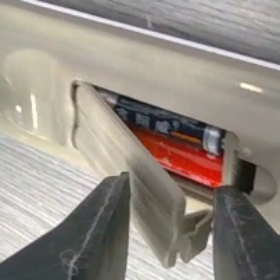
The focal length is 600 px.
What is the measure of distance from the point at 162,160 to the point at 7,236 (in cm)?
13.3

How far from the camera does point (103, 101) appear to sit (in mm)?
171

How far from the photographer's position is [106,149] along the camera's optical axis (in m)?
0.170

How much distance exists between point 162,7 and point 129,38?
16mm

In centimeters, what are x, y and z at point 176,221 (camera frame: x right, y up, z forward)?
(0.9, -1.9, 14.3)

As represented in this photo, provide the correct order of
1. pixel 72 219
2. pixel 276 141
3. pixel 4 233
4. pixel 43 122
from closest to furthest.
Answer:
1. pixel 72 219
2. pixel 276 141
3. pixel 43 122
4. pixel 4 233

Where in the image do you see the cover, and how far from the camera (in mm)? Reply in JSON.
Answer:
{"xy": [132, 168], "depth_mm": 155}

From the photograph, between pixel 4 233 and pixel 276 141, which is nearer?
pixel 276 141

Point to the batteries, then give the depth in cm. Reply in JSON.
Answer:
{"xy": [171, 146], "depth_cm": 16.3}

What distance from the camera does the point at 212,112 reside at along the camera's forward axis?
0.497 feet

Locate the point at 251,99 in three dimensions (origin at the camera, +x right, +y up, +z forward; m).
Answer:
(0.027, 0.010, 0.144)

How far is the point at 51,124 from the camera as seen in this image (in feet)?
0.621

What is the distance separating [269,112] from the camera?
5.60 inches

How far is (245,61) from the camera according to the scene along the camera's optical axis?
150mm

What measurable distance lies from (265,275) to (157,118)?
83 mm

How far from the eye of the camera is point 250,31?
0.522ft

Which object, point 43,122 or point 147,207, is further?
point 43,122

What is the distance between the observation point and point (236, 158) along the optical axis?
0.151m
